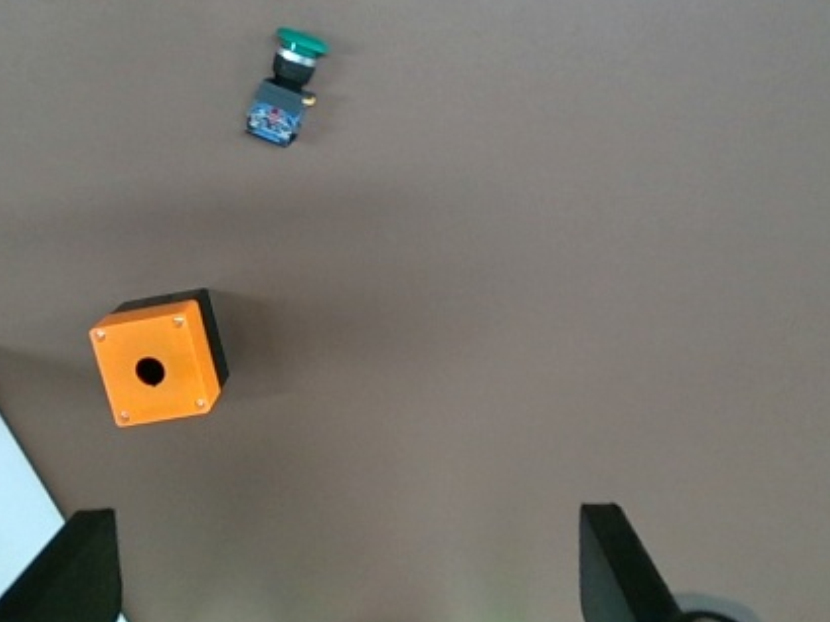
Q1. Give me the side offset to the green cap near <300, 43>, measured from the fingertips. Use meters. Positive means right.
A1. -0.055

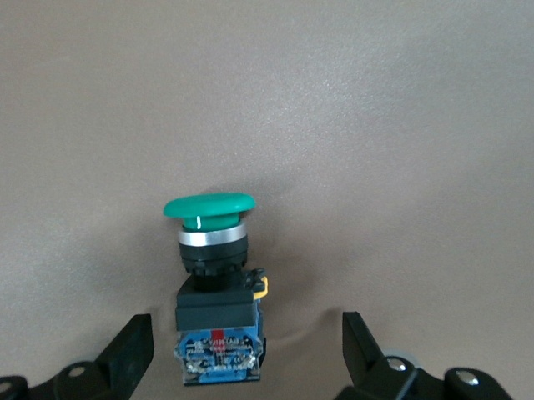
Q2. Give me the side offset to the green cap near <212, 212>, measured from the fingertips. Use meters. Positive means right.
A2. -0.012

